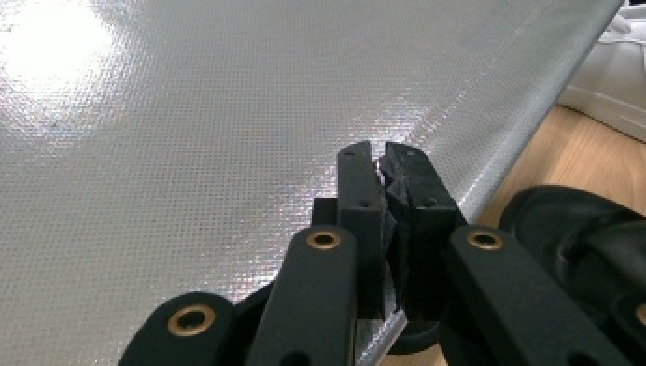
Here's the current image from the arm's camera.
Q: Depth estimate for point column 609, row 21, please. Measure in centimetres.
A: 18.0 centimetres.
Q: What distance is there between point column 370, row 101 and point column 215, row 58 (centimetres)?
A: 5.8 centimetres.
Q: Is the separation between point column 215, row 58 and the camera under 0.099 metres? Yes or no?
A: No.
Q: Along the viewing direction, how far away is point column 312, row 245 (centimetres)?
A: 6.9 centimetres.
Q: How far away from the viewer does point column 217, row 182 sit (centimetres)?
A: 10.7 centimetres.
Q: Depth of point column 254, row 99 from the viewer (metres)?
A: 0.131 metres.
